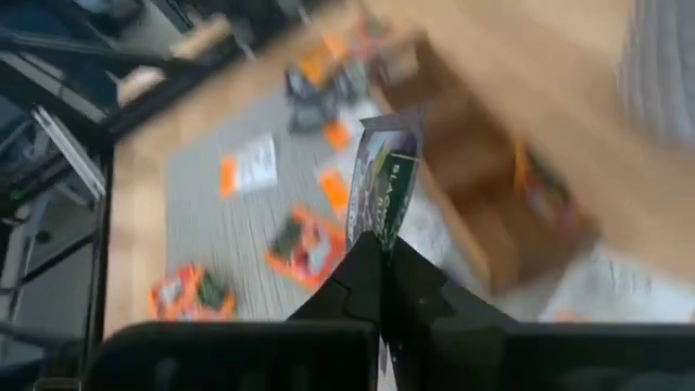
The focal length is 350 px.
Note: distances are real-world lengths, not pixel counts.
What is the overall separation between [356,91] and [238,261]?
241 mm

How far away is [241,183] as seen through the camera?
43.9cm

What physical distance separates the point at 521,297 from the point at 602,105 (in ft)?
0.611

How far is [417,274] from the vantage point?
0.077m

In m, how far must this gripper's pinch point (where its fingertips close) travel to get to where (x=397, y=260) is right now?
0.024

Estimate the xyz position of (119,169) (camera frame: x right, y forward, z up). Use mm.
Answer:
(-371, 578, 43)

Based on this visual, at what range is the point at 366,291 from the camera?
6.9 cm

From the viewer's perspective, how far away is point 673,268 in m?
0.234

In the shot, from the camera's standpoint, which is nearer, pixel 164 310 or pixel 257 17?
pixel 164 310

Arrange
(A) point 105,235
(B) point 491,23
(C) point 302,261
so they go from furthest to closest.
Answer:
1. (A) point 105,235
2. (B) point 491,23
3. (C) point 302,261

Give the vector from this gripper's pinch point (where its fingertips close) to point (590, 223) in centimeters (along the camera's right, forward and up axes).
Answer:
(14.4, 11.3, 0.1)

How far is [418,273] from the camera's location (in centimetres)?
7.8

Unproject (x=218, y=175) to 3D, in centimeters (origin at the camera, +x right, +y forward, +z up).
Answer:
(-16.6, 46.4, 2.7)

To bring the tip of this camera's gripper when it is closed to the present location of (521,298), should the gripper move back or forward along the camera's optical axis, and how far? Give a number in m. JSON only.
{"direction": "forward", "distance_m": 0.150}

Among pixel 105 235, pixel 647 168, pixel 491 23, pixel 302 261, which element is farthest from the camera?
pixel 105 235

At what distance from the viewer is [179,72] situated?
1.939 ft

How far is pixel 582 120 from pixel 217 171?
1.351 feet

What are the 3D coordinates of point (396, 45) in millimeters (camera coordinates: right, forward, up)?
(65, 450, 192)

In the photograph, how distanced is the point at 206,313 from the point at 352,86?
0.307 meters

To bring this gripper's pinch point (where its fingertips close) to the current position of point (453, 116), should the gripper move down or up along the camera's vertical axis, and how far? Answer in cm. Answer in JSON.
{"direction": "up", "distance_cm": 9.1}

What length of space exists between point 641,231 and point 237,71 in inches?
21.90

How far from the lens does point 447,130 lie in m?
0.335

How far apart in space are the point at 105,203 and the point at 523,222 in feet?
1.881

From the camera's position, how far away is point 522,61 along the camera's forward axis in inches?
14.22

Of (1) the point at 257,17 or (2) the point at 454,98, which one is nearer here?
(2) the point at 454,98

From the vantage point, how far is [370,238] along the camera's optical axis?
9.9 centimetres

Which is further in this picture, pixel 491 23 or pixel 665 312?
pixel 491 23
